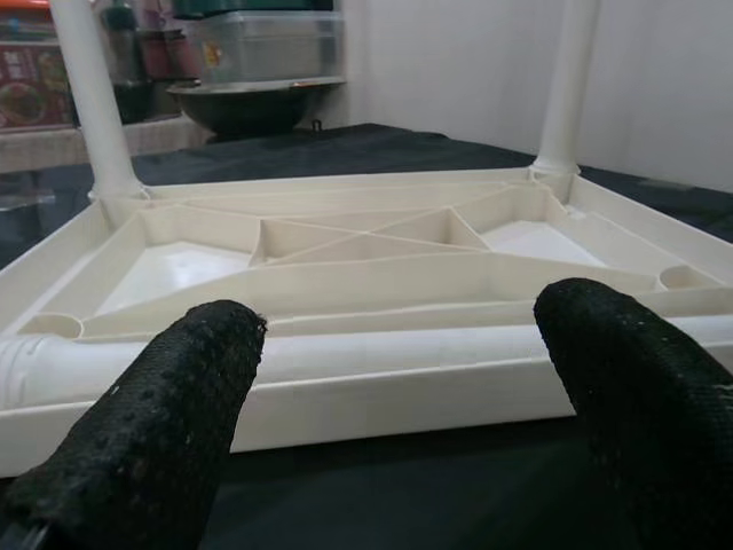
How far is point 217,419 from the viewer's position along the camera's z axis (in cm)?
7.6

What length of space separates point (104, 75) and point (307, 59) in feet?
2.189

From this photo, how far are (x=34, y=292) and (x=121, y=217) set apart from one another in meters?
0.151

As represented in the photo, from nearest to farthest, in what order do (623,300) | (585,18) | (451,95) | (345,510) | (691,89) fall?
(623,300)
(345,510)
(585,18)
(691,89)
(451,95)

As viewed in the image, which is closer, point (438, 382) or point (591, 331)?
point (591, 331)

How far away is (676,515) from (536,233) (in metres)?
0.356

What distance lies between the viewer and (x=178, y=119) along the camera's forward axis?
1171mm

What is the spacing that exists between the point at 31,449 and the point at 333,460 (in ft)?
0.364

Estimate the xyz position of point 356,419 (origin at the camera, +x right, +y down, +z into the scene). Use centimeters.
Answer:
(-0.6, 6.1, 18.3)

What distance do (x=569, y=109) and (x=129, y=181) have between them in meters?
0.429

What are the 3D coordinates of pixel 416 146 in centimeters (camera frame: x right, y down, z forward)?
(7.7, -21.0, 81.8)

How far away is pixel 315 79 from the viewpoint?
1021 mm

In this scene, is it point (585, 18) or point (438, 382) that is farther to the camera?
point (585, 18)

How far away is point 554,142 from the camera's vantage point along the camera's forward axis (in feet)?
1.546

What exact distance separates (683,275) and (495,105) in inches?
23.80

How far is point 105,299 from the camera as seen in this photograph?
30.0 cm

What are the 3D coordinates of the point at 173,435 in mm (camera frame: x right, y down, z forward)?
(-28, 24, 63)

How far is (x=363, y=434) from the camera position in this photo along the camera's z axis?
0.619 ft

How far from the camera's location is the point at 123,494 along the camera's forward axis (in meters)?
0.055

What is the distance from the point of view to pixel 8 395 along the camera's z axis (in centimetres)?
16.6

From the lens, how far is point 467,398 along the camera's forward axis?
184 mm

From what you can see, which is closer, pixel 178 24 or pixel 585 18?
pixel 585 18

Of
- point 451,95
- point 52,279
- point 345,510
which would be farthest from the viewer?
point 451,95
